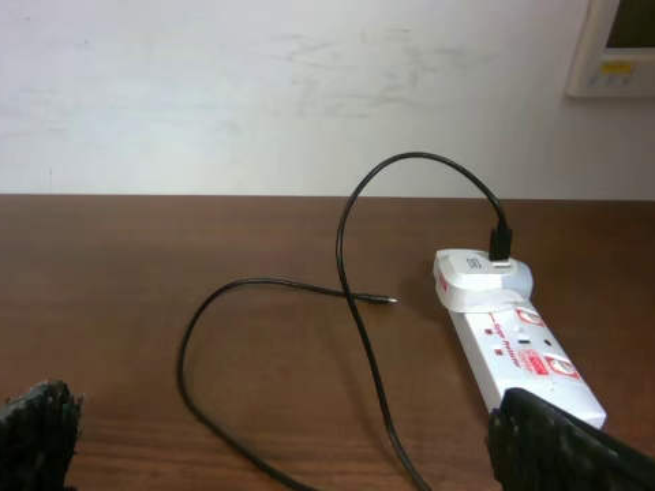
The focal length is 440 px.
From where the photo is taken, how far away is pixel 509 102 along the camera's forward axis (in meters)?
0.578

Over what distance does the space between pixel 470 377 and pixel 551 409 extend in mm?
276

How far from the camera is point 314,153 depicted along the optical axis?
598 millimetres

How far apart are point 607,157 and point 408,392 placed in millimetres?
483

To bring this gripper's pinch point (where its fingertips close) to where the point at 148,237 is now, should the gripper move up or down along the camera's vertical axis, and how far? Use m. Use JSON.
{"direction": "up", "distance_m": 0.043}

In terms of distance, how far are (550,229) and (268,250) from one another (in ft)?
1.132

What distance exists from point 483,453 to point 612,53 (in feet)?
1.638

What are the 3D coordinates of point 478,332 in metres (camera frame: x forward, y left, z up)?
(0.347, -0.114, -0.066)

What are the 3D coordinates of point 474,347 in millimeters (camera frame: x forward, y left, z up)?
(345, -110, -77)

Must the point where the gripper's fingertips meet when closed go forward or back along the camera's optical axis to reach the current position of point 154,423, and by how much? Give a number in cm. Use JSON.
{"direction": "forward", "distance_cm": 19.4}

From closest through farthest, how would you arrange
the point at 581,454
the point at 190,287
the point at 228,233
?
the point at 581,454
the point at 190,287
the point at 228,233

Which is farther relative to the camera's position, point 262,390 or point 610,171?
point 610,171

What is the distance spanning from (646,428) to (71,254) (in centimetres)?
53.2

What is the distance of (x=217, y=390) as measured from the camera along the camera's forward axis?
0.316m

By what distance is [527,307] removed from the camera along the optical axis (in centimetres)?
37.5

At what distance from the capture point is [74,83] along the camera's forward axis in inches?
21.04

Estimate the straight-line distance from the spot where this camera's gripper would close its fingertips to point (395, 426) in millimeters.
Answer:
230

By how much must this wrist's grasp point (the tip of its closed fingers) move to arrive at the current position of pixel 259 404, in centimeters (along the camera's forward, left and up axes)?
(21.3, 3.9, -7.7)

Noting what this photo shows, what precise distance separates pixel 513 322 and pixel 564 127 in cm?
35.7

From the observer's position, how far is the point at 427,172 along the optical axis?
61.9 cm

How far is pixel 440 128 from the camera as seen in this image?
590 mm

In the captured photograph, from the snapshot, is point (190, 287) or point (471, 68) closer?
point (190, 287)

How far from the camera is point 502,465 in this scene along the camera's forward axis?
0.097m

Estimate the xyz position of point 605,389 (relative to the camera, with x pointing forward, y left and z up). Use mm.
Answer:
(339, -201, -105)

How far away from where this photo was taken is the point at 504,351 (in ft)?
1.082

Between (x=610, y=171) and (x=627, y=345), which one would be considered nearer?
(x=627, y=345)

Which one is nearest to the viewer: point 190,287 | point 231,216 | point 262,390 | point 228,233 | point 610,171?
point 262,390
